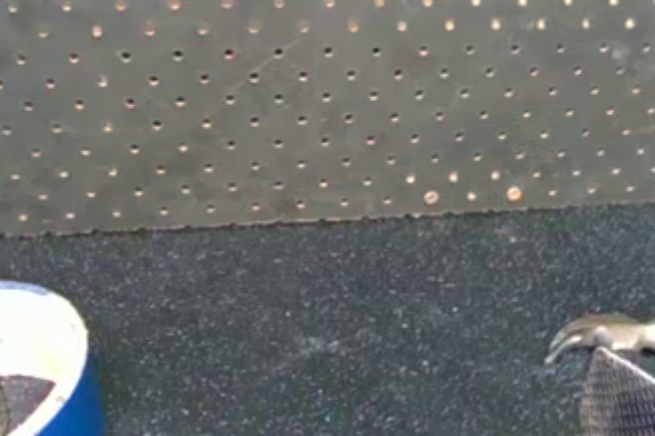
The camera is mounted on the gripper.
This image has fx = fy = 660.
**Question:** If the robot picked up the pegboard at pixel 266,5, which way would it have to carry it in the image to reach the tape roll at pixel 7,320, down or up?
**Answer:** down

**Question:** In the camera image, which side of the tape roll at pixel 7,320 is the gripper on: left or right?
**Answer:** right

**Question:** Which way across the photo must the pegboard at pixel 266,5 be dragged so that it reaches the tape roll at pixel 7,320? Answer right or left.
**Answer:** left

